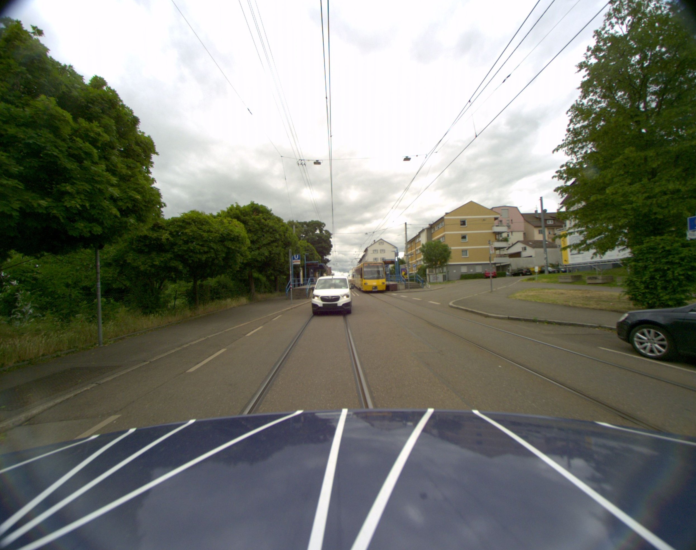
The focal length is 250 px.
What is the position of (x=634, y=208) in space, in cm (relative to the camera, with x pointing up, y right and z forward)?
(213, 919, 832)

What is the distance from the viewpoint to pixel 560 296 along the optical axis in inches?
586

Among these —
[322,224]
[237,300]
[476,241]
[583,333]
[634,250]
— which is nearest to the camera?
[583,333]

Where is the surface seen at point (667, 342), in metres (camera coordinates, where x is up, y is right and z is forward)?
(-1.13, 5.34, 4.28)

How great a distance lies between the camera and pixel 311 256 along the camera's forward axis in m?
35.3

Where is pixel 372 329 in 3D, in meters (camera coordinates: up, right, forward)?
(-1.87, 0.82, 8.71)

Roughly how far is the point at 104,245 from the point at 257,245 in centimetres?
1188

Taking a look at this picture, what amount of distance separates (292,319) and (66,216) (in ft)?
26.5

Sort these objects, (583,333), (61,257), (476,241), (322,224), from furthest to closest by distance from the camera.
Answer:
(322,224) → (476,241) → (583,333) → (61,257)

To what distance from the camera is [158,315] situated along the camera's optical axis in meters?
9.75

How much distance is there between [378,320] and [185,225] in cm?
821

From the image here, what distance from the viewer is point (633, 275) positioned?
8.44 meters

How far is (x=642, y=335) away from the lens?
190 inches

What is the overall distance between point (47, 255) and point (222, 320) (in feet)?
22.7

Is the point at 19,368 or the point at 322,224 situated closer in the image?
the point at 19,368

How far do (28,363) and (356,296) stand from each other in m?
20.4

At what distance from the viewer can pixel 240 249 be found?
11.0 meters

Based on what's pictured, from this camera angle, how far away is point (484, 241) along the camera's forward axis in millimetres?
45821

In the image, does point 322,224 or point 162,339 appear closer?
point 162,339

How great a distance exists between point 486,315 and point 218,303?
13.1 meters

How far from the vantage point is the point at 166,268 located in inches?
358

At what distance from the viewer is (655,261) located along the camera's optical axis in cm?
803

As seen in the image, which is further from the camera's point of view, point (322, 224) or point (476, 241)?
point (322, 224)
